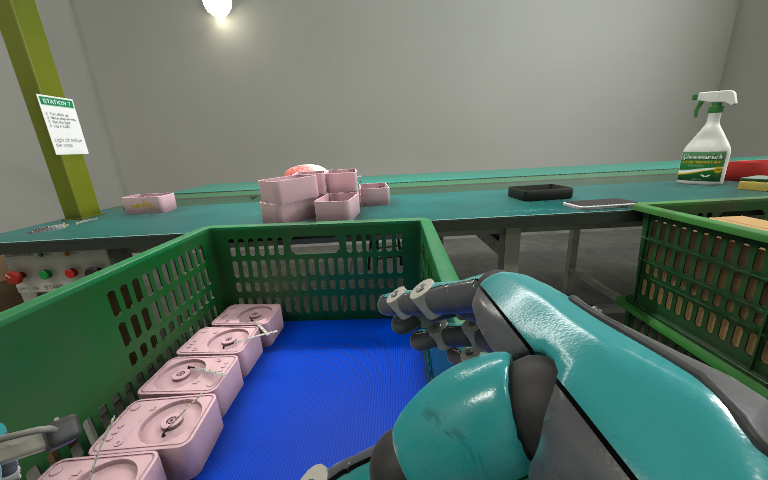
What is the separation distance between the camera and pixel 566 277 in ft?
6.160

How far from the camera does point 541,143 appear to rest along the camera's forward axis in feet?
9.455

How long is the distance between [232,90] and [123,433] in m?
2.932

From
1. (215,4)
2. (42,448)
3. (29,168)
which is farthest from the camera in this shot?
(215,4)

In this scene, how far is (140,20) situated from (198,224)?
9.464 feet

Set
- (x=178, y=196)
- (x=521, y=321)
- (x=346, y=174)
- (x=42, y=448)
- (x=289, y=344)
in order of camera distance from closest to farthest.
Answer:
(x=521, y=321) → (x=42, y=448) → (x=289, y=344) → (x=346, y=174) → (x=178, y=196)

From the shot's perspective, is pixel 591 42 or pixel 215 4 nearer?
pixel 215 4

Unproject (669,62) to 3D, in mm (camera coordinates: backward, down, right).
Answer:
(-2717, -1529, 2460)

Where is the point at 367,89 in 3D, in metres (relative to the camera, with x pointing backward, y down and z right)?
(-2.716, -1.296, -0.142)

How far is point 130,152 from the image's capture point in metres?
2.812

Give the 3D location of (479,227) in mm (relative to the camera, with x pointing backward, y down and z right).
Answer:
(-703, -28, 213)

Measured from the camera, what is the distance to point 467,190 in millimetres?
1092

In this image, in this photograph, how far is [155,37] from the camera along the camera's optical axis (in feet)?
8.414

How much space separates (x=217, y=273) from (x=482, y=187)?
0.894 meters

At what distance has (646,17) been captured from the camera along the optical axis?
2.615m

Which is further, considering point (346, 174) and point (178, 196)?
point (178, 196)

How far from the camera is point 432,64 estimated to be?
267.3 centimetres

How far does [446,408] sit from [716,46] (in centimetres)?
421.5

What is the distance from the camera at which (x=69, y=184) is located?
88.1 cm

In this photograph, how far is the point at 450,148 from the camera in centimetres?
287.4

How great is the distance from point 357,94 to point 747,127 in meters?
3.231

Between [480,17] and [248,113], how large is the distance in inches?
82.87
